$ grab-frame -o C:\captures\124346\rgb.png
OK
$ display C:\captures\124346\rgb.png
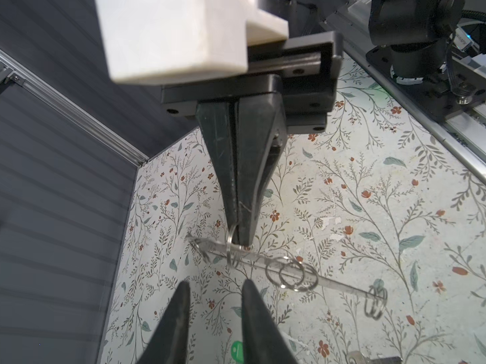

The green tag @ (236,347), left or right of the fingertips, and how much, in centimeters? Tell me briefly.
3.6 centimetres to the right.
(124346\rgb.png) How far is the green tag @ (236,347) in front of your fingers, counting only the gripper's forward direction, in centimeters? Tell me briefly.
That'd be 12.2 centimetres.
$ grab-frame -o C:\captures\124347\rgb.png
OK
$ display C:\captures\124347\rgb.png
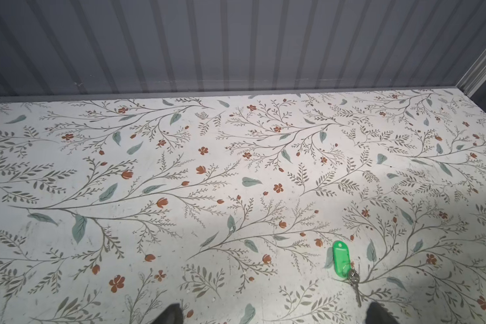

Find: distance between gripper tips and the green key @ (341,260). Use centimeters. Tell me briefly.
About 22.7 centimetres.
